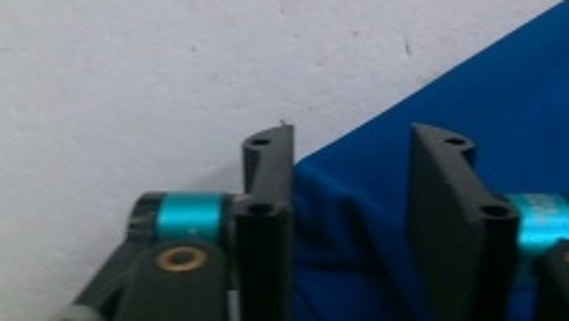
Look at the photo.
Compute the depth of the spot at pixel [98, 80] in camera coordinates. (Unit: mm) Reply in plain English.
The distance between the lens and the spot at pixel [98, 80] is 127mm.
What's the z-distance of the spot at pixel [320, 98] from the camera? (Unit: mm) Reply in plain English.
The estimated depth of the spot at pixel [320, 98] from the camera is 130mm.
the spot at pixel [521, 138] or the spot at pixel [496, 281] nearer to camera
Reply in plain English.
Of the spot at pixel [521, 138] and the spot at pixel [496, 281], the camera is closer to the spot at pixel [496, 281].
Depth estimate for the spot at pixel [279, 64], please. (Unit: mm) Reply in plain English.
The range from the camera to the spot at pixel [279, 64] is 133mm.
